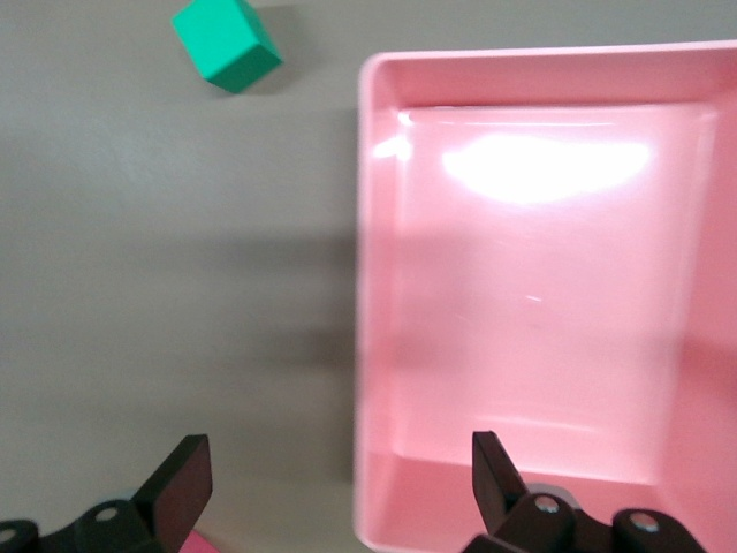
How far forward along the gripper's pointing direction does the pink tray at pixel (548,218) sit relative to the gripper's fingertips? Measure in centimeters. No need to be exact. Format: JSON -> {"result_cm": 19}
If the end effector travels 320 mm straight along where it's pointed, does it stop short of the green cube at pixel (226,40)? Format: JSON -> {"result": false}
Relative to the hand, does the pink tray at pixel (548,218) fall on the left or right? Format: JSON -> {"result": "right"}
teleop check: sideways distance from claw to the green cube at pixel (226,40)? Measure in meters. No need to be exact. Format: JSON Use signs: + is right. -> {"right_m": -0.09}
